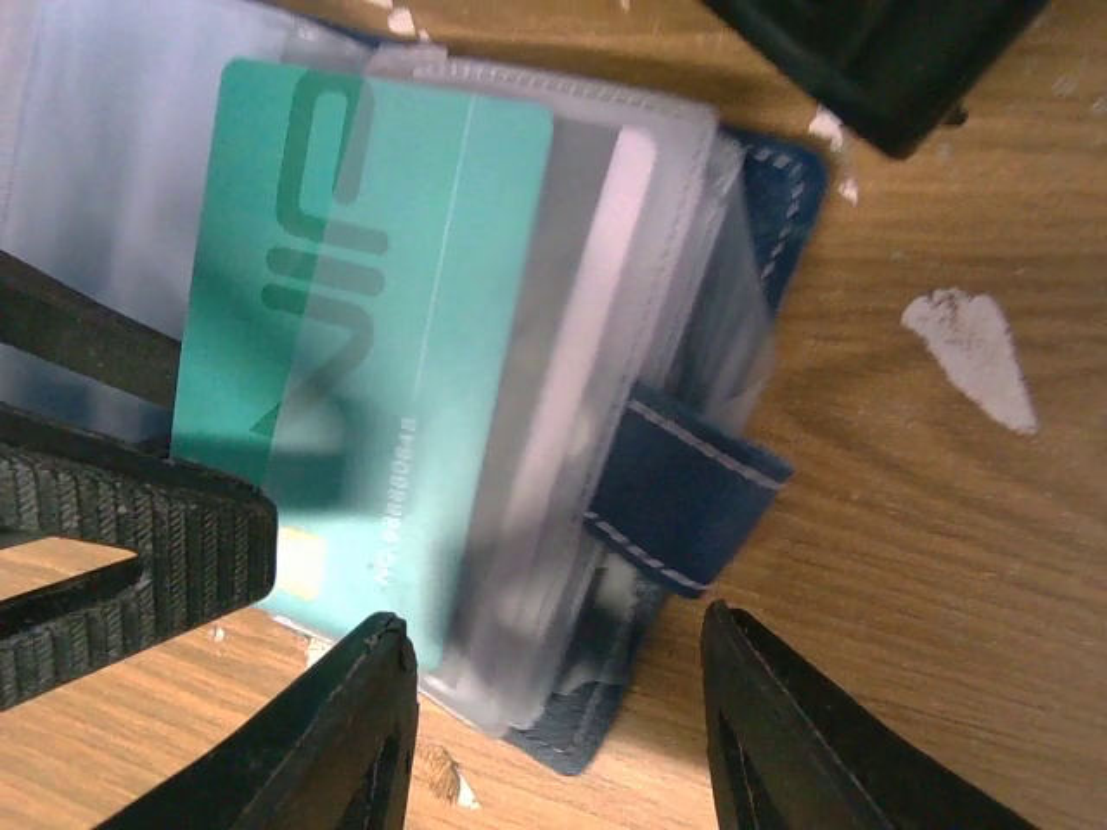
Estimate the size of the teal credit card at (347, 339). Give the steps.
Actual size ≈ 8.6 cm
Opposite edges: (300, 626), (391, 82)
Apparent size = √((391 - 300)² + (626 - 82)²) = 552 px
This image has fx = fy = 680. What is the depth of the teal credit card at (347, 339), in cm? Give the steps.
Depth = focal length · actual size / apparent size = 680 · 8.6 / 552 = 10.6 cm
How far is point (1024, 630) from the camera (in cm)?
9.2
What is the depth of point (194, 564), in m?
0.083
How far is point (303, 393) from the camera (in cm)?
10.5
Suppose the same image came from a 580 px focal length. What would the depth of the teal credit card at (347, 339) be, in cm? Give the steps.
Depth = focal length · actual size / apparent size = 580 · 8.6 / 552 = 9.0 cm
